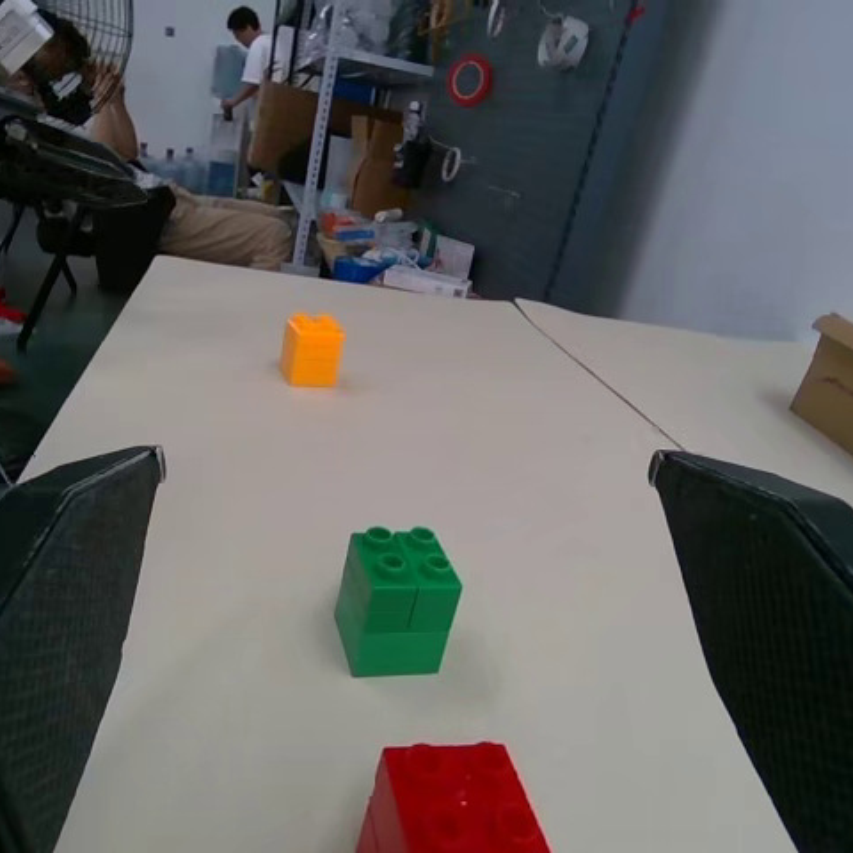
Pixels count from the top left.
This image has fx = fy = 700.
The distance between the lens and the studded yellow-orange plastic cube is forty-four centimetres.
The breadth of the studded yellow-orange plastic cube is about four centimetres.
